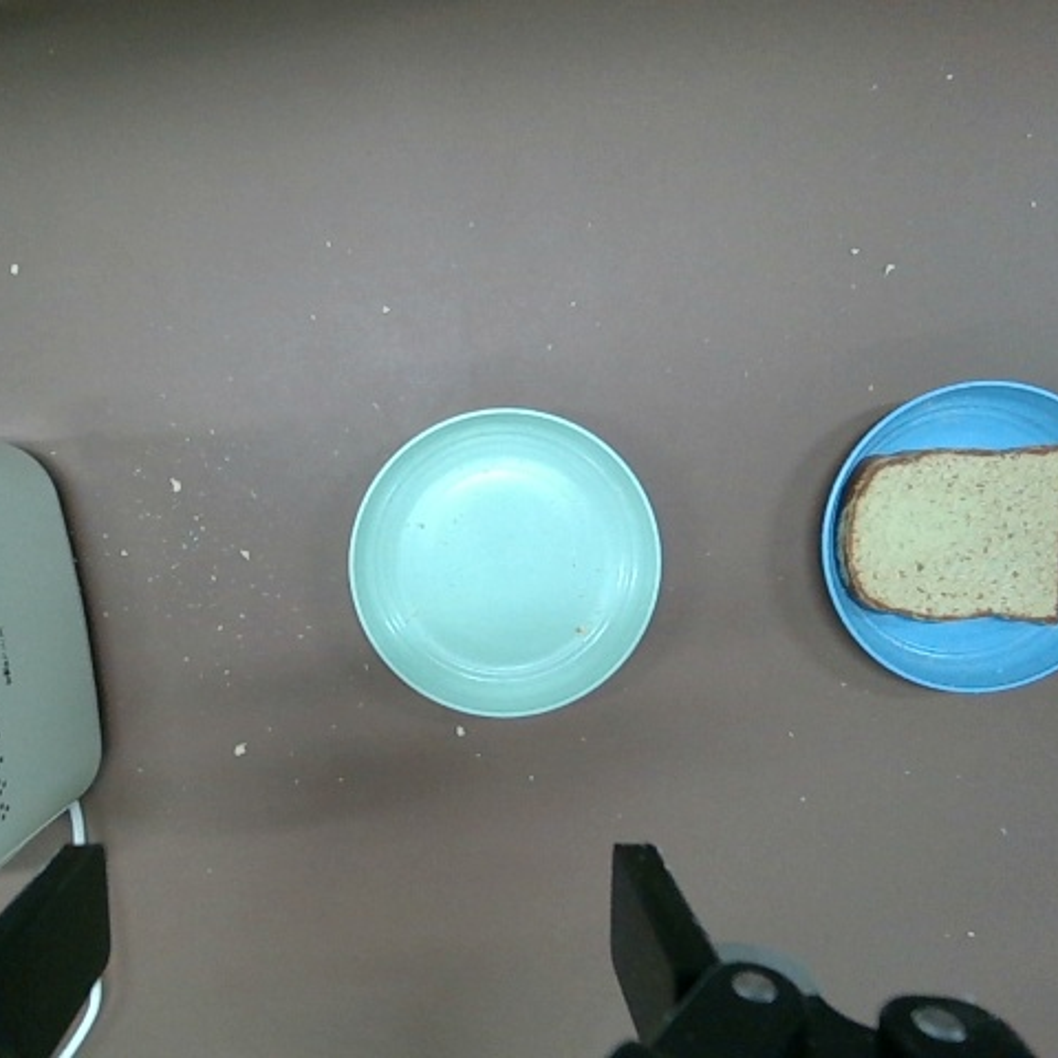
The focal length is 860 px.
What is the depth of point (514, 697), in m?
0.564
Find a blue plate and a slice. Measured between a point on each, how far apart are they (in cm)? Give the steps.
Blue plate: at (975, 655), depth ≈ 55.5 cm
Slice: at (951, 530), depth ≈ 53.4 cm
Gap across the image ≈ 8.7 cm
Depth gap = 55.5 - 53.4 = 2.1 cm
Distance = √(gap across the image² + depth gap²) = √(8.7² + 2.1²) = 8.9 cm
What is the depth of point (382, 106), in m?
0.549
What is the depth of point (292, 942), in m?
0.599
